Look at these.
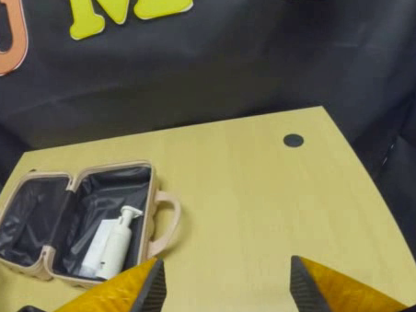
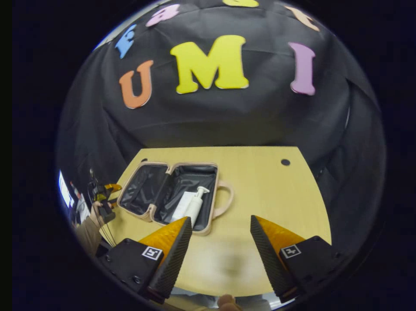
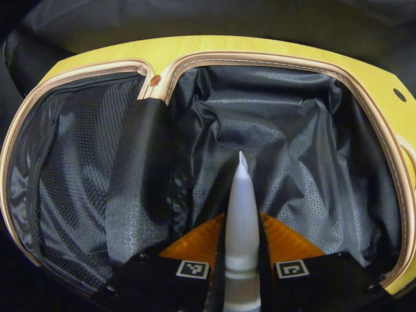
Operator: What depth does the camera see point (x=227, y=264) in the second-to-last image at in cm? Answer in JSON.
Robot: {"estimate_cm": 31.2}
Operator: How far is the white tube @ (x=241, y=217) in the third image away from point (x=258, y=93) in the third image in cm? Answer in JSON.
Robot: {"estimate_cm": 15.4}
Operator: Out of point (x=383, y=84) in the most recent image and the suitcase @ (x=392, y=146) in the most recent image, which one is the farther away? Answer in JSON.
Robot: {"estimate": "point (x=383, y=84) in the most recent image"}
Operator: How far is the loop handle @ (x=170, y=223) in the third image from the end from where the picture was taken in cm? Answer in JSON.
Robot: {"estimate_cm": 62.2}
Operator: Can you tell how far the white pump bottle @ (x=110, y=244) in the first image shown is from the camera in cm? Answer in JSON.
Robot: {"estimate_cm": 51.8}
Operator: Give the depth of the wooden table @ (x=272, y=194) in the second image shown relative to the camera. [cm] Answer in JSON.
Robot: {"estimate_cm": 50.9}
